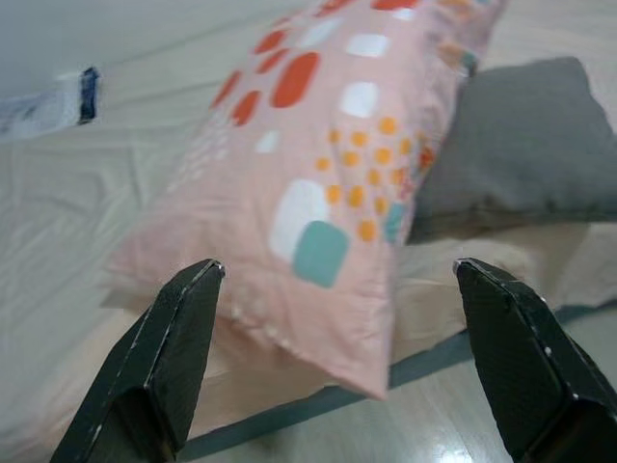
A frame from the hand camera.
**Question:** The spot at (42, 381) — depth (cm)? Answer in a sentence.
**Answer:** The spot at (42, 381) has a depth from the camera of 50.4 centimetres.

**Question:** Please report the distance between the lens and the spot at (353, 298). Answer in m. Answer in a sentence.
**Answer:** From where the picture was taken, the spot at (353, 298) is about 0.298 metres away.

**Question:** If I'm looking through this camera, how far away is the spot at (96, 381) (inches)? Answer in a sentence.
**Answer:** From the viewpoint of this photo, the spot at (96, 381) is 2.7 inches away.

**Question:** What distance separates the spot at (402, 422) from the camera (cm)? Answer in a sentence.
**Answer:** The depth of the spot at (402, 422) is 77.6 centimetres.

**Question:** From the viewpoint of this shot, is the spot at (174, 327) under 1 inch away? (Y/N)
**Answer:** N

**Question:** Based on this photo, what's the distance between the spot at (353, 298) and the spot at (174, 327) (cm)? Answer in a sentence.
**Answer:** Measured in 3D, the distance from the spot at (353, 298) to the spot at (174, 327) is 22.9 centimetres.

